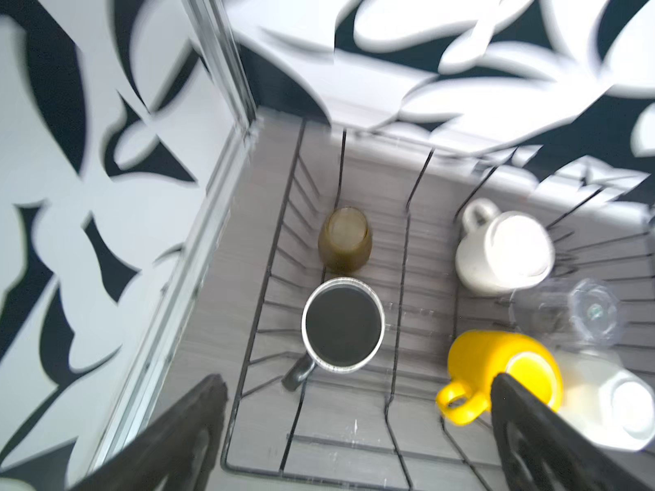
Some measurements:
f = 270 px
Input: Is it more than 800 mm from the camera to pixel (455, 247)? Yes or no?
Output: No
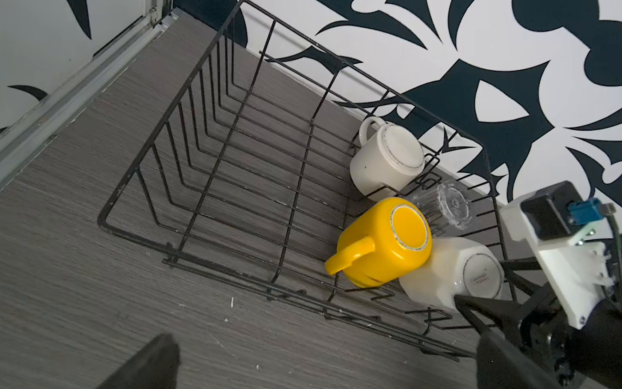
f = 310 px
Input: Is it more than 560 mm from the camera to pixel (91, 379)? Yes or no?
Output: No
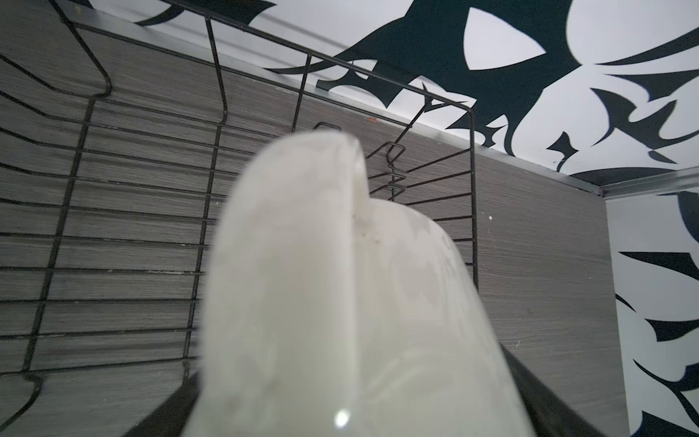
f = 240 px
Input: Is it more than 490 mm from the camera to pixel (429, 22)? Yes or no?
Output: No
